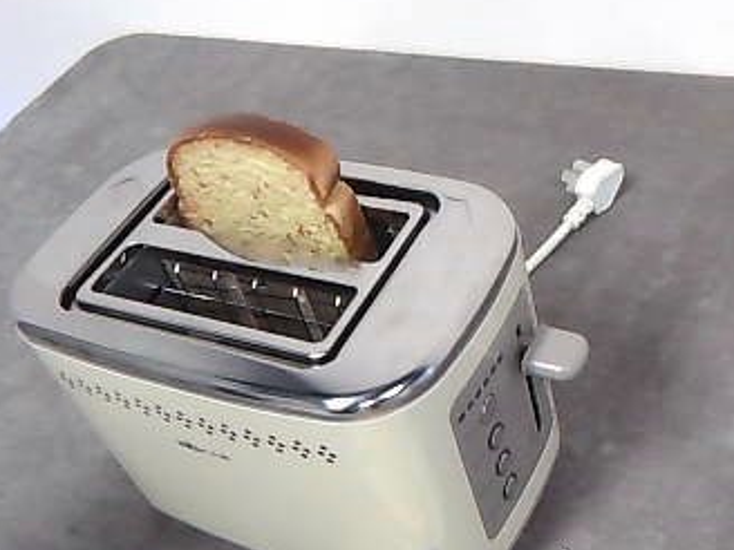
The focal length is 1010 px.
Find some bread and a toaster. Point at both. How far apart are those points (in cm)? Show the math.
Bread: at (256, 179), depth: about 48.8 cm
Toaster: at (345, 419), depth: about 41.7 cm
Difference in the image plane: about 12.5 cm
Depth difference = 48.8 - 41.7 = 7.1 cm
Total distance = sqrt(difference in the image plane^2 + depth difference^2) = sqrt(12.5^2 + 7.1^2) = 14.4 cm
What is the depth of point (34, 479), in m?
0.68
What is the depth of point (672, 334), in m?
0.64
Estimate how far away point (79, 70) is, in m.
1.05
